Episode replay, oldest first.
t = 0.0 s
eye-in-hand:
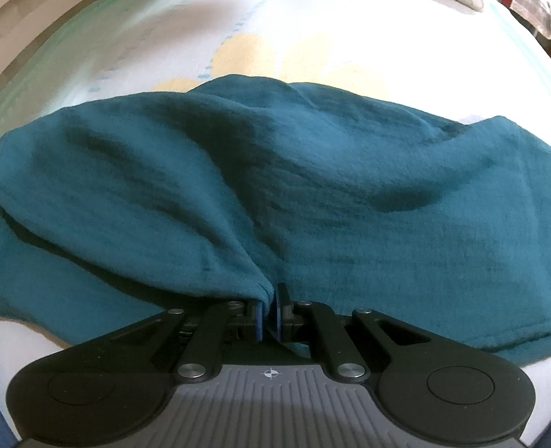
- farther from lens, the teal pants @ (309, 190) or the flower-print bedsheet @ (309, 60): the flower-print bedsheet
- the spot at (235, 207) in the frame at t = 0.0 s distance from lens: 15.5 cm
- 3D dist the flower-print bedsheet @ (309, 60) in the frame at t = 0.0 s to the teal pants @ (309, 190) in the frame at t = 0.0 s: 18.1 cm
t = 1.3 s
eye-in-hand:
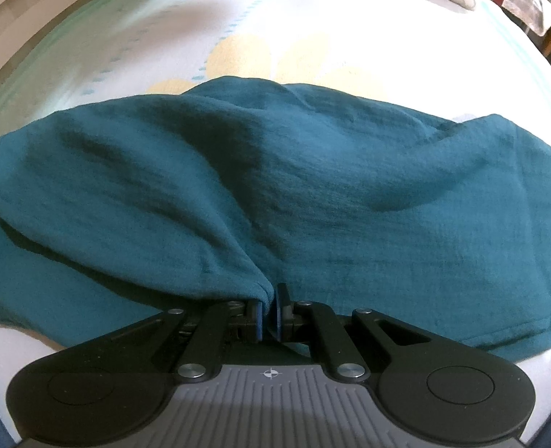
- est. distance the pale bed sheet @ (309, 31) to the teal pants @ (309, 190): 25.8 cm
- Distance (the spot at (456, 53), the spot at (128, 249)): 46.6 cm
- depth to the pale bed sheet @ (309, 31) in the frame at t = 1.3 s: 27.6 cm
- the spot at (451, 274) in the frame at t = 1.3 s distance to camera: 14.2 cm
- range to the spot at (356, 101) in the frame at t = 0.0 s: 18.6 cm
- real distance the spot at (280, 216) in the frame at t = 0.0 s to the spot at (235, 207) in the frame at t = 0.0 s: 2.7 cm
